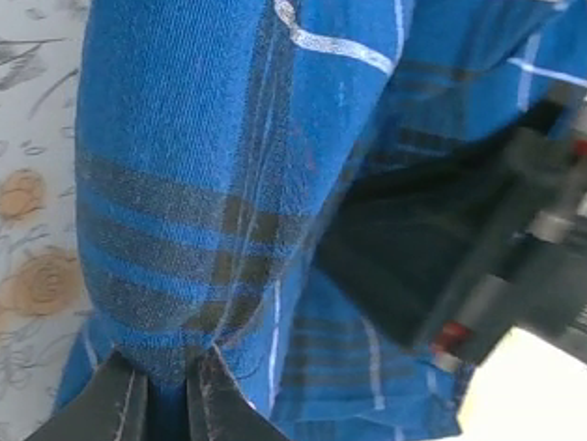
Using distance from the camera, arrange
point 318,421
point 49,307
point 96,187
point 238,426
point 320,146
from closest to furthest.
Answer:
point 238,426 < point 96,187 < point 320,146 < point 49,307 < point 318,421

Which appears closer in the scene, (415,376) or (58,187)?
(58,187)

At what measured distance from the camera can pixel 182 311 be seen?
0.391 ft

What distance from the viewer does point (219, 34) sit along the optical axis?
11.4 cm

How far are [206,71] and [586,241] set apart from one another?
7.31 inches

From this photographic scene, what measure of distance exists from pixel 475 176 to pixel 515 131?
2.2 centimetres

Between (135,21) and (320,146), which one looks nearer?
(135,21)

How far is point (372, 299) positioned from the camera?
0.31 meters

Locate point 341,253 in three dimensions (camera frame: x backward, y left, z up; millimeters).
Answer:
(-311, -19, -14)

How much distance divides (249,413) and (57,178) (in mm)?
196

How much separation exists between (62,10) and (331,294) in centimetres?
17.3

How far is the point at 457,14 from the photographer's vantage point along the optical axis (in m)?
0.33

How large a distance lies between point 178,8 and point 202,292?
0.04 metres

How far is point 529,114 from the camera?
285 mm

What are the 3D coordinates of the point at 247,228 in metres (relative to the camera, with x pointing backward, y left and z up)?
(-0.131, 0.008, -0.002)

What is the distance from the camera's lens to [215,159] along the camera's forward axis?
117 mm

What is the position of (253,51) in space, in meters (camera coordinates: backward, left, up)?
(-0.120, 0.007, 0.027)

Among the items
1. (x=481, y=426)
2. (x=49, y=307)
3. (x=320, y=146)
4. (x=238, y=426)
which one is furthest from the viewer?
(x=481, y=426)

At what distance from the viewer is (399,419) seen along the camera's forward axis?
15.64 inches

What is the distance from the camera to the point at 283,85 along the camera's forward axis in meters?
0.14

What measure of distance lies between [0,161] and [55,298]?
2.44 inches

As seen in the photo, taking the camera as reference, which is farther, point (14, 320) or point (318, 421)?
point (318, 421)

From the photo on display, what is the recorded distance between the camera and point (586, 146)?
0.841 ft
